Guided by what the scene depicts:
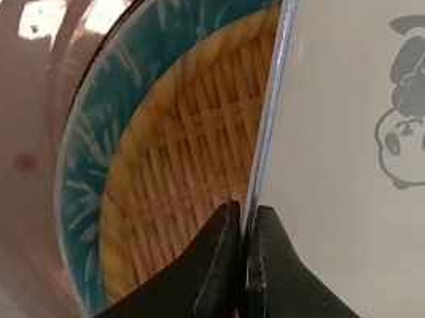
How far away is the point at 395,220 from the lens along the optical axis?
18.9cm

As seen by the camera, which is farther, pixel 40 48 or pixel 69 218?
pixel 40 48

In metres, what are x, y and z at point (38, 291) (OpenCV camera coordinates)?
(-0.074, 0.057, 0.275)

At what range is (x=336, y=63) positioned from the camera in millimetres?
168

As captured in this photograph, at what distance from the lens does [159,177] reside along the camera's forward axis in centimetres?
23.1

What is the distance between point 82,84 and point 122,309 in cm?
15.5

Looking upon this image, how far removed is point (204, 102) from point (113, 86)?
0.109 feet

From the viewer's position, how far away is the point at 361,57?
0.556ft

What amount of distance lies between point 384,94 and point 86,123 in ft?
0.36

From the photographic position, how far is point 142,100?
0.752ft

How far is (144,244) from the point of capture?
0.23 metres

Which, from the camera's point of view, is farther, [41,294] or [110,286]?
[41,294]

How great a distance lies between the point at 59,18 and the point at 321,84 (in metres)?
0.14

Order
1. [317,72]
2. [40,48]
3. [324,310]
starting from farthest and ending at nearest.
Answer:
[40,48] > [317,72] > [324,310]

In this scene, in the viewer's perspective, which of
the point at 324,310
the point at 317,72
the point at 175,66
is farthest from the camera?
the point at 175,66

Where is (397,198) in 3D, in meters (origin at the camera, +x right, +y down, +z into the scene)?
(0.057, 0.012, 0.187)

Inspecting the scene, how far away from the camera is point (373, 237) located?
0.615 ft

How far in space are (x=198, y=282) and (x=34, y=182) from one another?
0.19 meters

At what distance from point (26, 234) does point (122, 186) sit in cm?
6.6

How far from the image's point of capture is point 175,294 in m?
0.09

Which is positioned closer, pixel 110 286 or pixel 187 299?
pixel 187 299

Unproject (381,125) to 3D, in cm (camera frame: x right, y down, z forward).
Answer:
(4.9, -1.0, 17.8)

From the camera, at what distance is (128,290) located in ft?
0.78
